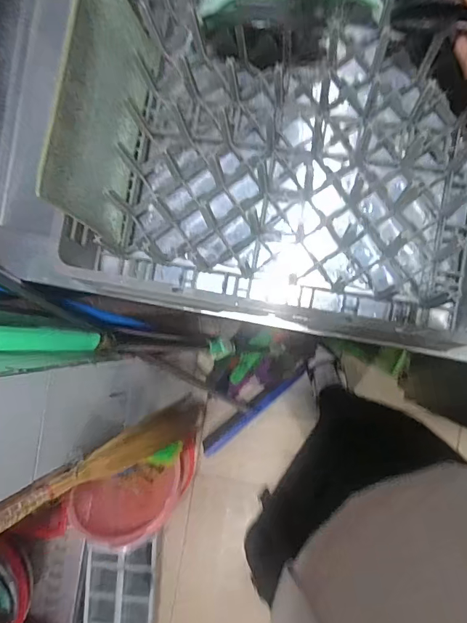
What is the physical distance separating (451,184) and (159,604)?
1.505 meters

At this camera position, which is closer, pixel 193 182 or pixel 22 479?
pixel 22 479

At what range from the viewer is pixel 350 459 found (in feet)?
3.556

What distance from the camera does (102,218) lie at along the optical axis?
544mm

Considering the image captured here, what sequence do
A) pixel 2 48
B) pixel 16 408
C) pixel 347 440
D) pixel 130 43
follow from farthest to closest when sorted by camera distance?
pixel 347 440
pixel 2 48
pixel 130 43
pixel 16 408

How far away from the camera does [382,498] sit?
390mm

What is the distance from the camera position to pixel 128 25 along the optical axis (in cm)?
54.4

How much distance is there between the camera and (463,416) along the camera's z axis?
103.8 cm

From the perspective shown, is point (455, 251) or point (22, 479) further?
point (455, 251)

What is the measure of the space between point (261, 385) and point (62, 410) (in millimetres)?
878

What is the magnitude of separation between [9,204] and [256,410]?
94.4 cm

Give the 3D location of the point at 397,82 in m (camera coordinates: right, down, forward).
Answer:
(0.218, -0.301, 0.593)

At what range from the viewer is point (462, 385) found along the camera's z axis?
1.026 m

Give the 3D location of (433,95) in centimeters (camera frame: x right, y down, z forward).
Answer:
(25.0, -26.7, 55.5)

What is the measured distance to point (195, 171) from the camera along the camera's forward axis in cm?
60.4

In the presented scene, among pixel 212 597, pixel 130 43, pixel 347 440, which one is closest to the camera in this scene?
pixel 130 43

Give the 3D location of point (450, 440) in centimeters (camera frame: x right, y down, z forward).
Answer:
(36.1, 21.6, 69.9)

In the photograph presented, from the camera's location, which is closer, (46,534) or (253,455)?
(46,534)

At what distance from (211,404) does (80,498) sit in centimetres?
46.8

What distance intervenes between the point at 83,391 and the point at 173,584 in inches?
43.16

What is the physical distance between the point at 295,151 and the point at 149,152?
19.5 cm

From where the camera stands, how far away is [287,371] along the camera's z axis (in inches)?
52.03

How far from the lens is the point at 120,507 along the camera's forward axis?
46.21 inches
